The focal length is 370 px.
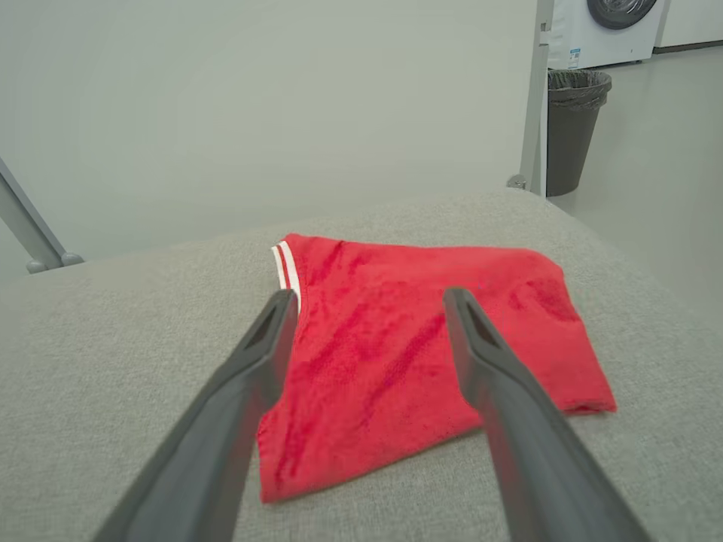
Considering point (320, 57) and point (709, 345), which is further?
point (320, 57)

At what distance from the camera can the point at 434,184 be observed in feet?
2.356

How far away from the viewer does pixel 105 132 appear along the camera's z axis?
23.61 inches

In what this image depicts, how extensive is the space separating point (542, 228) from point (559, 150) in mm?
833

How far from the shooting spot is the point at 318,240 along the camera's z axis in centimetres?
30.8

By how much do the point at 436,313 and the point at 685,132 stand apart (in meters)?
1.836

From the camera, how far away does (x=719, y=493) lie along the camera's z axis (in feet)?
0.550

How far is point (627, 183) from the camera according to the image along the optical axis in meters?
1.223

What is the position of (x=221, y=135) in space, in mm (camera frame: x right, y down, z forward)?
(-237, -231, 624)

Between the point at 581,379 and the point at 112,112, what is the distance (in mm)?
719

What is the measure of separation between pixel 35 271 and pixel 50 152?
0.836 feet

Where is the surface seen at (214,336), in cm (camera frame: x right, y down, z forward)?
(-10.9, 4.9, 27.3)

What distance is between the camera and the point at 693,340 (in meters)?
0.240

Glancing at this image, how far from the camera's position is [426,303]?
0.237 meters

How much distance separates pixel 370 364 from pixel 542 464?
0.501ft

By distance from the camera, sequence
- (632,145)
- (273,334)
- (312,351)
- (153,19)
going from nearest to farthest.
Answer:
(273,334)
(312,351)
(153,19)
(632,145)

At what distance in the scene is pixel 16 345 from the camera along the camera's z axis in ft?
0.969

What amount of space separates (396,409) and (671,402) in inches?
6.16

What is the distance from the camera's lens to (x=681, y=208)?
108.0 cm

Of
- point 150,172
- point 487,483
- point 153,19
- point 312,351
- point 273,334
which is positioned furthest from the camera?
point 150,172

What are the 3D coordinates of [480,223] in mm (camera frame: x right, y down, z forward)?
(120, -47, 379)

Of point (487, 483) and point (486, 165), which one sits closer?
point (487, 483)

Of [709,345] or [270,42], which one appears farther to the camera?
[270,42]
